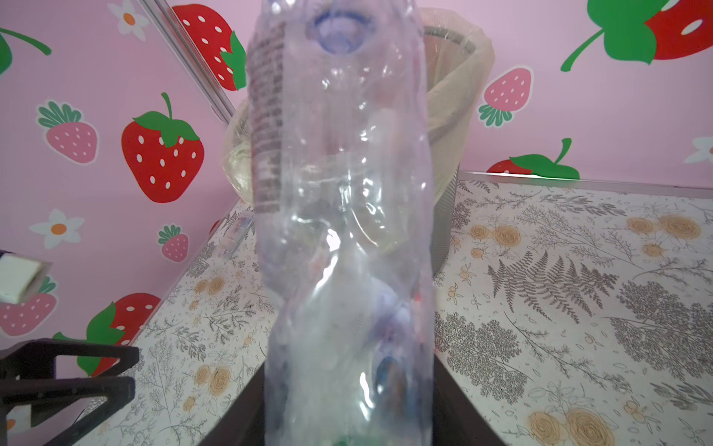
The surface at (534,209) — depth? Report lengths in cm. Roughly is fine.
43
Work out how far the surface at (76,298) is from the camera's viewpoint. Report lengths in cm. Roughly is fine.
47
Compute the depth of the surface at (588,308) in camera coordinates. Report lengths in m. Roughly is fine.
0.33
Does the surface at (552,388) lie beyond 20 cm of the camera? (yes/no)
Yes
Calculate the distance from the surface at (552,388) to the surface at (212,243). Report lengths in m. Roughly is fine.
0.68
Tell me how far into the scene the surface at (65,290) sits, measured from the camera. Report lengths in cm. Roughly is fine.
46
